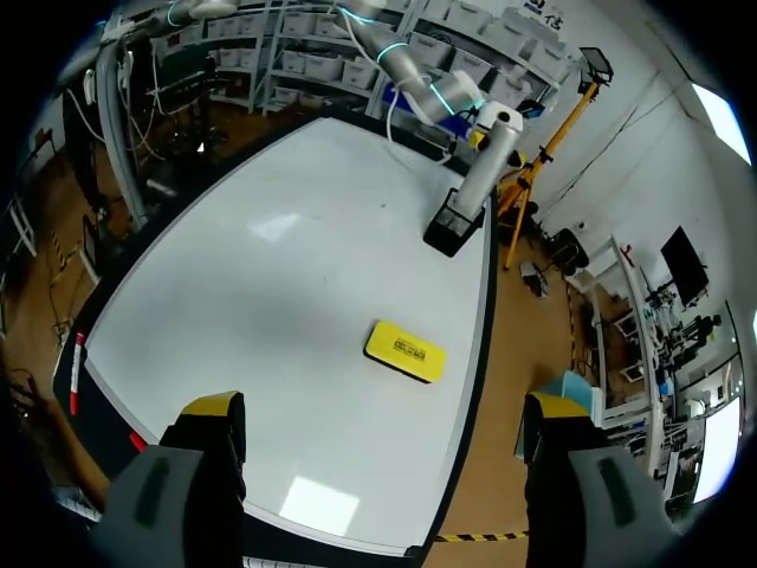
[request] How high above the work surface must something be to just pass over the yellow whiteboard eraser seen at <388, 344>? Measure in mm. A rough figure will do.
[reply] 26 mm
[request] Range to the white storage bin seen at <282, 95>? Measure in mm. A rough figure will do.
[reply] 1738 mm
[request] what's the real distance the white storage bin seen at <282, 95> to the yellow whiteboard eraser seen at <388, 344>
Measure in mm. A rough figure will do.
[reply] 2636 mm
